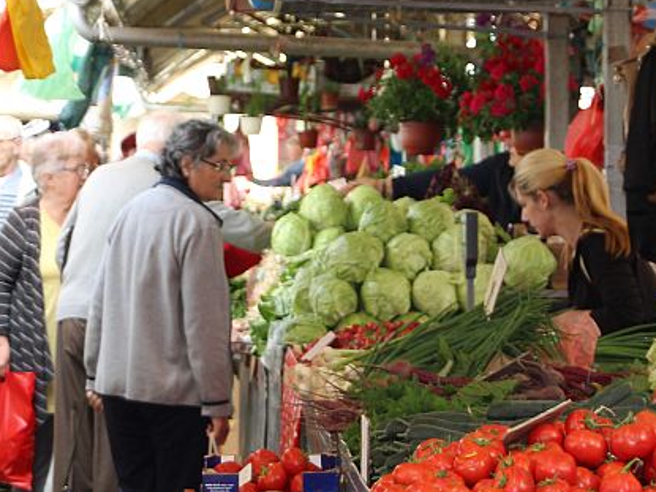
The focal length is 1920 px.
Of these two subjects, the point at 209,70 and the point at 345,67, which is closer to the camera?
the point at 345,67

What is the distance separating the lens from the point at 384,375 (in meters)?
5.63

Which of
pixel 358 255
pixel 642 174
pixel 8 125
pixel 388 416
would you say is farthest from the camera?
pixel 8 125

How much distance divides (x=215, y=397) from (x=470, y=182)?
325cm

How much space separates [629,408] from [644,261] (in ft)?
7.61

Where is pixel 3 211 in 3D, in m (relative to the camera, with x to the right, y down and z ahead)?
(-1.78, -0.19, 10.53)

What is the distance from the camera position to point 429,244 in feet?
26.5

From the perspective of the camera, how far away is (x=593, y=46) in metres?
8.61

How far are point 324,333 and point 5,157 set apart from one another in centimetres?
392

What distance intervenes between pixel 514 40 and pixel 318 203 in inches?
53.6

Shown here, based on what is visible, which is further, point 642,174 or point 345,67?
point 345,67

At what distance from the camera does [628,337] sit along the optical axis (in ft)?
19.7

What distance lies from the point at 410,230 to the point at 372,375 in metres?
2.65

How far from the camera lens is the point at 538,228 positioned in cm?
724

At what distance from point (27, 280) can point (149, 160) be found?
3.80ft

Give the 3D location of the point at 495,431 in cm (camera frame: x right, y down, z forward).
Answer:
(39, 43, 447)

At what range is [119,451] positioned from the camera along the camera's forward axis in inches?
273

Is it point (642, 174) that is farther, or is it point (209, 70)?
point (209, 70)

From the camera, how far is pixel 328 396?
5869 millimetres

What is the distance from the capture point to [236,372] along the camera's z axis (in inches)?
407

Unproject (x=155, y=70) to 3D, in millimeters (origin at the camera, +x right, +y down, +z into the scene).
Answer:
(-1795, -1826, 20089)

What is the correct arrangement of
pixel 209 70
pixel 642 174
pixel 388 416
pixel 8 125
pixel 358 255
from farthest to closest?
pixel 209 70 > pixel 8 125 > pixel 358 255 > pixel 642 174 > pixel 388 416

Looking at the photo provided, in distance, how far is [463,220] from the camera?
7249mm
